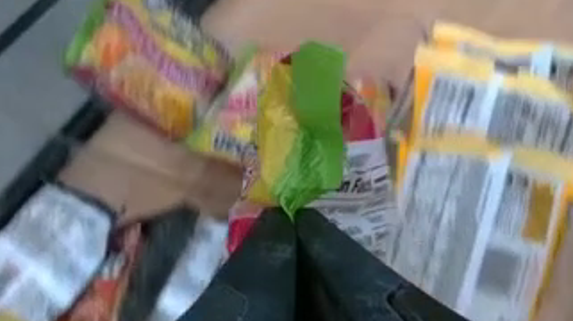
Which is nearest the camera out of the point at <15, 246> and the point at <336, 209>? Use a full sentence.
Looking at the point at <15, 246> and the point at <336, 209>, what sits nearer the lens is the point at <336, 209>.
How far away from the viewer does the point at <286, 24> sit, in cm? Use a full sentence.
The estimated depth of the point at <286, 24> from the camera is 57.5 cm.
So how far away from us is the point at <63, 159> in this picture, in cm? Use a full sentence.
Looking through the camera, the point at <63, 159> is about 50.6 cm away.
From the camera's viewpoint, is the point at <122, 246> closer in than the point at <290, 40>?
Yes
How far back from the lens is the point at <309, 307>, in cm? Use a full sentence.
The estimated depth of the point at <309, 307> from the camera is 8.7 cm.
